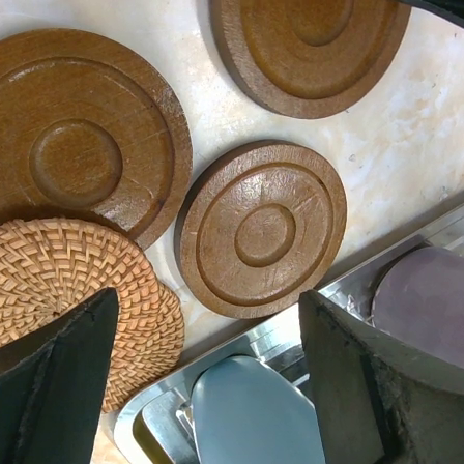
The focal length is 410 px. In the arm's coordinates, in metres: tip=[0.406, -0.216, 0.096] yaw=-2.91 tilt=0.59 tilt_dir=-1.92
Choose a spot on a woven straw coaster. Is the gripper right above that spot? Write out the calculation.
Woven straw coaster: pixel (18, 277)
Where the gripper would land: (164, 238)
Gap right in the image ~ -0.071 m
Gap up in the image ~ -0.006 m
Image right, in the arm's axes = (cos(yaw), sin(yaw)) = (cos(-2.91), sin(-2.91)) = (-0.973, -0.230)
Image up, in the arm's axes = (-sin(yaw), cos(yaw)) = (0.230, -0.973)
Move = gap right * image right + gap up * image up = -0.071 * (-0.973, -0.230) + (-0.006) * (0.230, -0.973) = (0.068, 0.022) m
Goal = tip + move = (0.406, -0.216) + (0.068, 0.022) = (0.474, -0.194) m
Distance to move = sqrt(0.068**2 + 0.022**2) = 0.071 m
Lined up (within 0.02 m)? 0.071 >= 0.02, so no
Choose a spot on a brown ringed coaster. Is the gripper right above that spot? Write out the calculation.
Brown ringed coaster: pixel (261, 223)
Where the gripper would land: (164, 238)
Gap right in the image ~ 0.060 m
Gap up in the image ~ -0.001 m
Image right, in the arm's axes = (cos(yaw), sin(yaw)) = (cos(-2.91), sin(-2.91)) = (-0.973, -0.230)
Image up, in the arm's axes = (-sin(yaw), cos(yaw)) = (0.230, -0.973)
Move = gap right * image right + gap up * image up = 0.060 * (-0.973, -0.230) + (-0.001) * (0.230, -0.973) = (-0.059, -0.013) m
Goal = tip + move = (0.406, -0.216) + (-0.059, -0.013) = (0.347, -0.229) m
Distance to move = sqrt((-0.059)**2 + (-0.013)**2) = 0.060 m
Lined up (within 0.02 m)? 0.060 >= 0.02, so no
